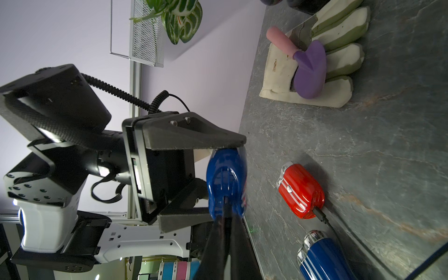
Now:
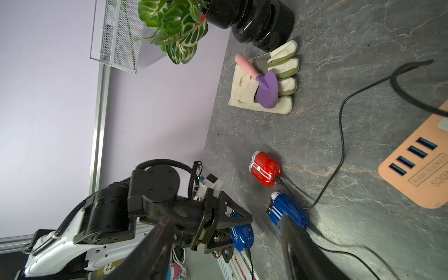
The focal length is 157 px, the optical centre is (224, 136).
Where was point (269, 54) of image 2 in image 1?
[316, 15]
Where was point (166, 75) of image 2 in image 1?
[193, 67]
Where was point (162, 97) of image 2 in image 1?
[190, 91]
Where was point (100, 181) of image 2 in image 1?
hidden
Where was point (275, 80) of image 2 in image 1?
[323, 54]
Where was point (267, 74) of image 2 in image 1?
[310, 47]
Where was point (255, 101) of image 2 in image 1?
[291, 89]
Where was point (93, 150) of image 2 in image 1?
hidden
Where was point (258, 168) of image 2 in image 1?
[289, 188]
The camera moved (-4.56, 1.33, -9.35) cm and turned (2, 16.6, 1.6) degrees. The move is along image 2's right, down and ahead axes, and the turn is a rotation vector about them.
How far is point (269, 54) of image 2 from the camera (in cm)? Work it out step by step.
Same point in image 1: (316, 15)
Lens distortion: small, but non-square pixels can throw off triangulation
Estimated depth ~ 37.7 cm
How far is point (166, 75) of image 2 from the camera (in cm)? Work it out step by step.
Same point in image 1: (193, 67)
Lens distortion: small, but non-square pixels can throw off triangulation
Estimated depth ~ 58.9 cm
